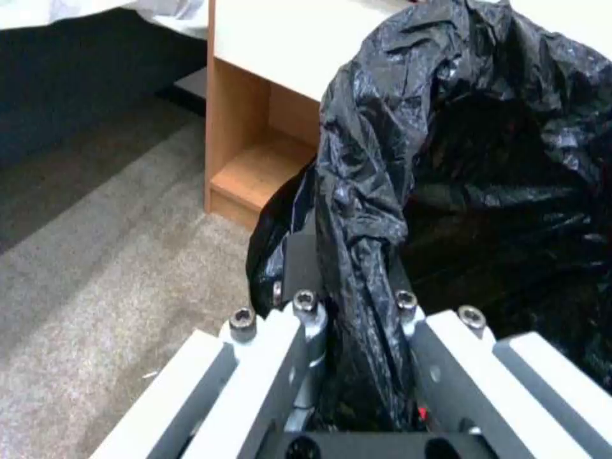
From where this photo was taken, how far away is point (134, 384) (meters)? About 0.459 m.
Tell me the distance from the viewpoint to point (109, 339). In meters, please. About 0.492 m.
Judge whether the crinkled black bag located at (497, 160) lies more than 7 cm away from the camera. Yes.
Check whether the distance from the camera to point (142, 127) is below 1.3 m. Yes.
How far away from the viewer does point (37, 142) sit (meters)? About 0.447 m.
